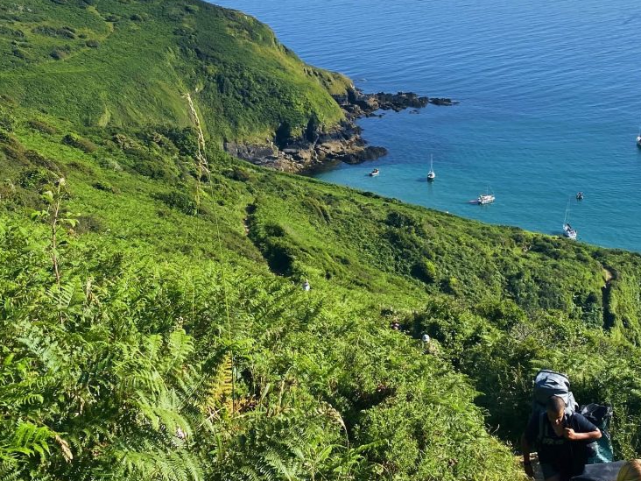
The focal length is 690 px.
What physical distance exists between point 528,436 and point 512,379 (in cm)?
463

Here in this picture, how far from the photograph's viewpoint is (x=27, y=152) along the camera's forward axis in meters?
45.8

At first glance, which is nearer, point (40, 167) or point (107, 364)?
point (107, 364)

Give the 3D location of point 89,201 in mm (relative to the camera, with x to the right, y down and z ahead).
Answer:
(-12524, -2165, 37917)

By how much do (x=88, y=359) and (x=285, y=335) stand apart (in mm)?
4595

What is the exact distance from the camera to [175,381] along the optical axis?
440 centimetres

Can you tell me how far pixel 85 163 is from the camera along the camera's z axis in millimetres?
50112

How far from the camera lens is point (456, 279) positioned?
5340 cm

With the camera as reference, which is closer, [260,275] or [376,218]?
[260,275]

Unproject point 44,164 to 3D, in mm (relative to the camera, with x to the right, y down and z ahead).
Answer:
(-17581, -4939, 44361)

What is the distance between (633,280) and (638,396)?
5036 centimetres

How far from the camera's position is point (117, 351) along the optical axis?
4.07 metres

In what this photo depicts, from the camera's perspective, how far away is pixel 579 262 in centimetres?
5677

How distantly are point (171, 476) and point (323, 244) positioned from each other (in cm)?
4731

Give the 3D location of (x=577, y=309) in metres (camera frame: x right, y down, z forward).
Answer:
(19.00, 5.05, 50.27)

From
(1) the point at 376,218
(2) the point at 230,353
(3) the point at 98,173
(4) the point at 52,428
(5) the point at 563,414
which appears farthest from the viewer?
(1) the point at 376,218

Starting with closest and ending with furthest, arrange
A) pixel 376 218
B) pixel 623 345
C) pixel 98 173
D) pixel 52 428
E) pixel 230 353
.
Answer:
pixel 52 428 < pixel 230 353 < pixel 623 345 < pixel 98 173 < pixel 376 218

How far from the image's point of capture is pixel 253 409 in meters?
5.02

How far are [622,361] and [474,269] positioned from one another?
42.8 metres

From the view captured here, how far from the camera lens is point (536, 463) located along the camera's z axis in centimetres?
965

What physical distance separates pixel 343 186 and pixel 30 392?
73.1 m

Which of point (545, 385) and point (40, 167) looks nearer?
point (545, 385)

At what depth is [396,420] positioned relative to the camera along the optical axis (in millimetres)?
6859
